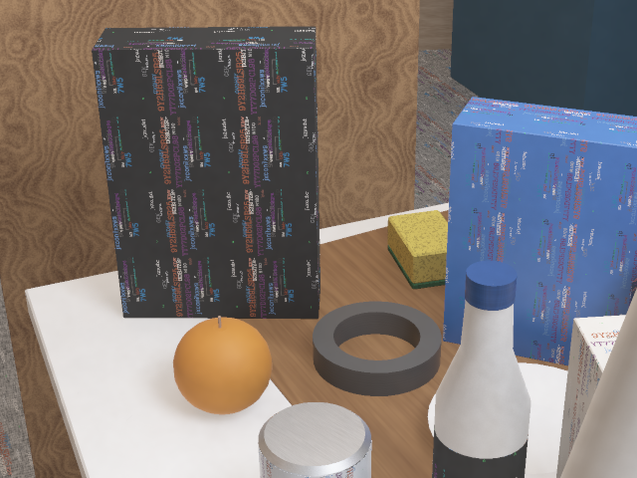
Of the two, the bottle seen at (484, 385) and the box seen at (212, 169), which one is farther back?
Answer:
box
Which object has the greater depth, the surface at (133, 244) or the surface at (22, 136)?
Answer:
surface at (22, 136)
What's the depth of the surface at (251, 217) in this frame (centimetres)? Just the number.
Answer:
100.3
